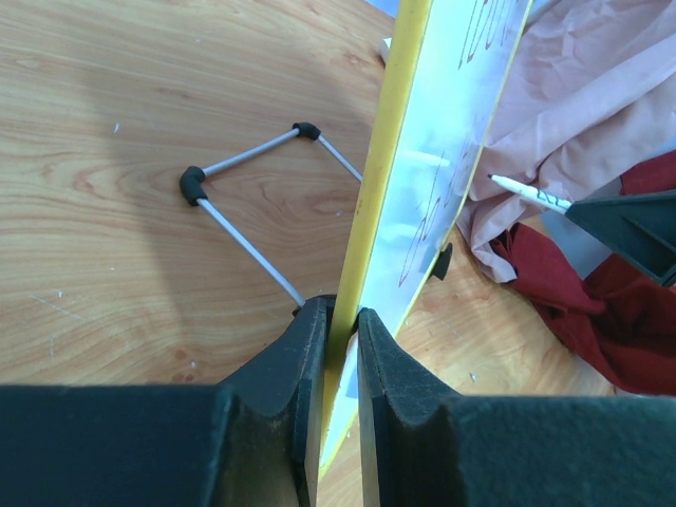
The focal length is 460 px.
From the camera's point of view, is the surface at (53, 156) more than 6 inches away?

yes

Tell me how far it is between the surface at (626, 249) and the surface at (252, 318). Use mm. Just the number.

268

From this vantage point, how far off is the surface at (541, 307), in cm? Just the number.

53.9

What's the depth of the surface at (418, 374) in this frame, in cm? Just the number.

8.8

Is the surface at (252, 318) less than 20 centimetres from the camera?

no

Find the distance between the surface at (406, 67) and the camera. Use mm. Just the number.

100

